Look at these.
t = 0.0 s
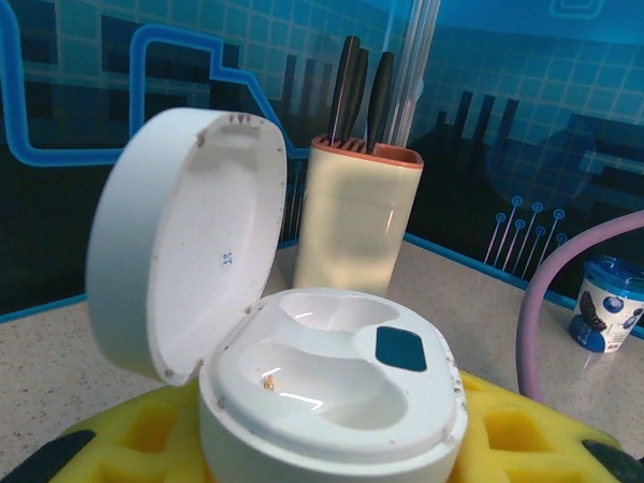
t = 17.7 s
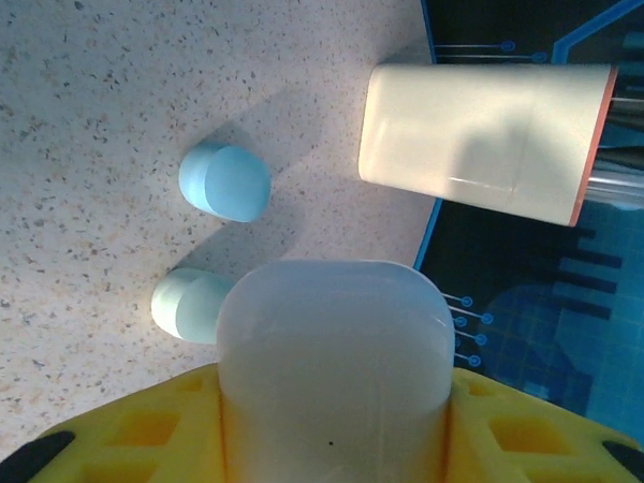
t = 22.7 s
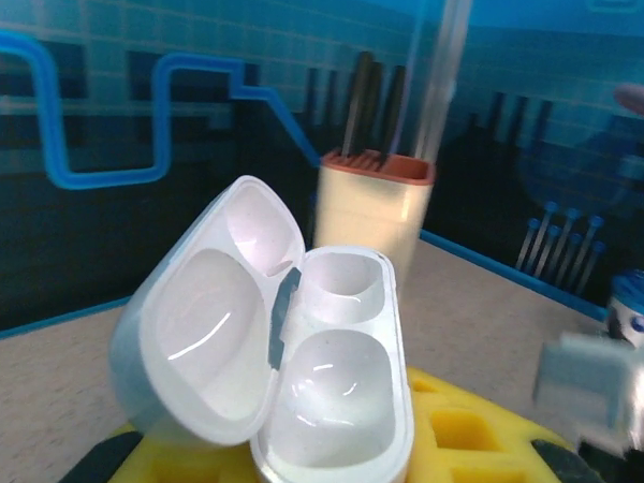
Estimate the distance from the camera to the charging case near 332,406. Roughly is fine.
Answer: 6 cm
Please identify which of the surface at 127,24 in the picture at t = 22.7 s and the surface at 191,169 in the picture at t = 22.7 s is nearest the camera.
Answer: the surface at 127,24 in the picture at t = 22.7 s
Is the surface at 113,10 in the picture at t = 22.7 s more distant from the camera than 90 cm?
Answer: no
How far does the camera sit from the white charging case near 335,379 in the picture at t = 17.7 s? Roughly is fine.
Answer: 7 cm
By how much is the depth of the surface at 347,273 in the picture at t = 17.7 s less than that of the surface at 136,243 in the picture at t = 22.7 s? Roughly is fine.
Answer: 46 cm
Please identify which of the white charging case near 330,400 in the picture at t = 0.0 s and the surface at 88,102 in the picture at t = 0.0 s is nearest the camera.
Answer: the white charging case near 330,400 in the picture at t = 0.0 s
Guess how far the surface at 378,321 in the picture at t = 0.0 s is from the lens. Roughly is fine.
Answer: 8 cm
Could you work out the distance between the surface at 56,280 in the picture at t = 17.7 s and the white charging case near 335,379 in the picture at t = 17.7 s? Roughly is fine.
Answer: 17 cm
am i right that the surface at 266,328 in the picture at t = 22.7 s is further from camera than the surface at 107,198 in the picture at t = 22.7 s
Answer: no
